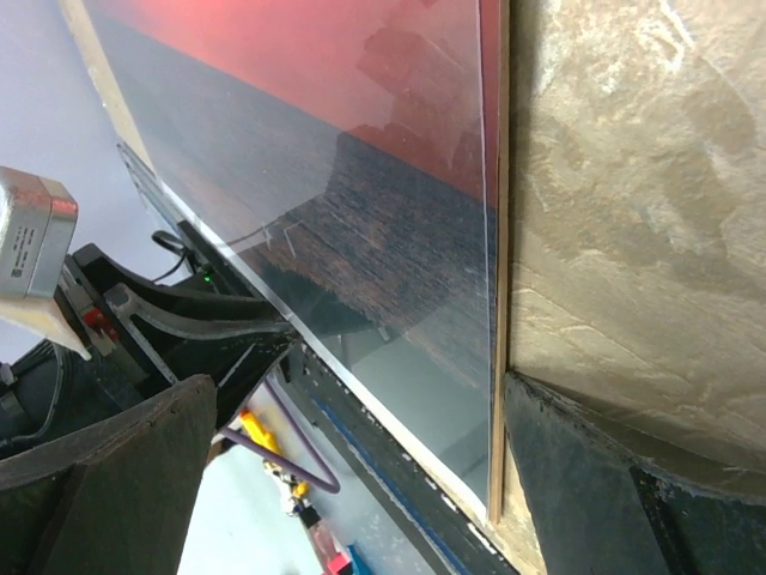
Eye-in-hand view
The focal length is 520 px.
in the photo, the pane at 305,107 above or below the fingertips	above
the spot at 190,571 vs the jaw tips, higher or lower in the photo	lower
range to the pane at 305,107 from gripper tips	9.4cm
